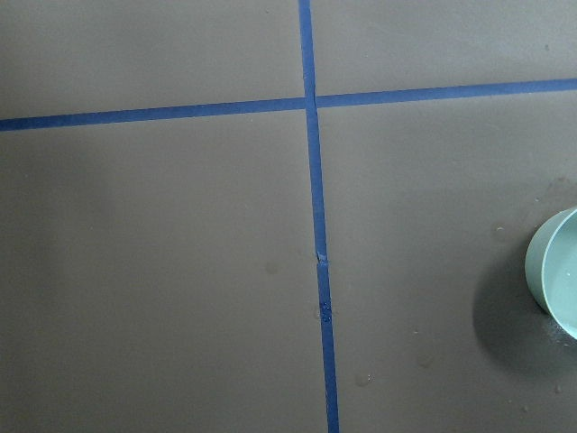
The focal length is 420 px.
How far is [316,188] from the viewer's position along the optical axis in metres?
0.350

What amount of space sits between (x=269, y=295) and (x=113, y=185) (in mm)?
158

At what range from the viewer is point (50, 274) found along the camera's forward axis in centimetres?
34.9

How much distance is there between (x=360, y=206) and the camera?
0.352 m

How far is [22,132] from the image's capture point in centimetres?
34.2

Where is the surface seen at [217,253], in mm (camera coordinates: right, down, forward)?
(-60, 29, 351)

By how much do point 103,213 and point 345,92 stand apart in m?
0.224

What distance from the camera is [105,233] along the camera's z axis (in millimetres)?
348

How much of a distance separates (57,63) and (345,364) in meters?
0.346

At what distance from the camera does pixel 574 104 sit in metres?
0.351

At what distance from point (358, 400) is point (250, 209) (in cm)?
18.9

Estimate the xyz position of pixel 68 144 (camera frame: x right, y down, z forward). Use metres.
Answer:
(-0.181, -0.061, 0.343)

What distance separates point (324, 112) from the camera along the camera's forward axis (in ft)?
1.138

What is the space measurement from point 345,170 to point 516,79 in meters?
0.161

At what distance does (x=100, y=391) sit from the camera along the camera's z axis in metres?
0.355

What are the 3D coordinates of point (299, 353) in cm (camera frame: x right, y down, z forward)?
(0.9, 11.4, 35.7)

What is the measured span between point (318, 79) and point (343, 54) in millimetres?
29

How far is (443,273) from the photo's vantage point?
35.6 centimetres
